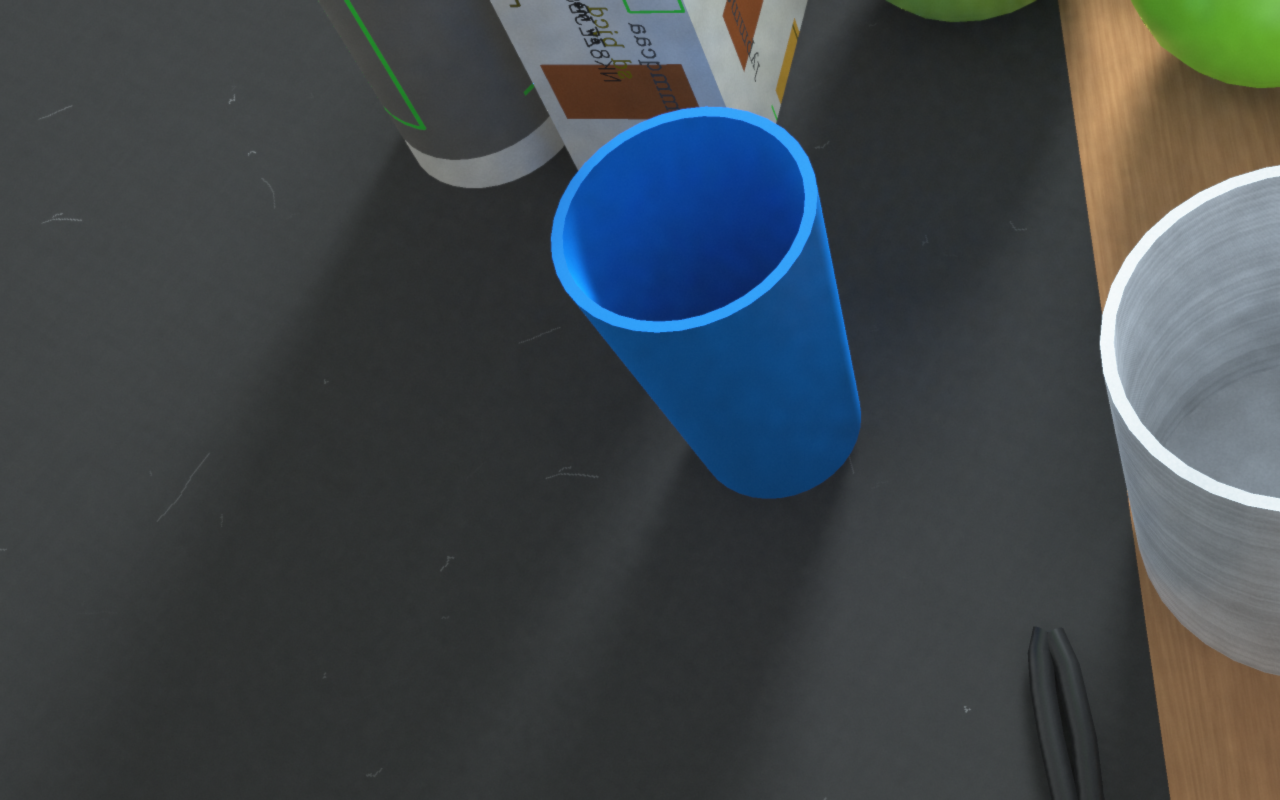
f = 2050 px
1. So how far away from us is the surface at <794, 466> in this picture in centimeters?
55.2
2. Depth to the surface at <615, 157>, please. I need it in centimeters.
51.8
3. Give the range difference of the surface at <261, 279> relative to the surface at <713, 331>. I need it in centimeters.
18.5
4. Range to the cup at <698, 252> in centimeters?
55.1
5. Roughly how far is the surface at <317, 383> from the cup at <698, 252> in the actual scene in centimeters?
14.9
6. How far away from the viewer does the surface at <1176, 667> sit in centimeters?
50.9
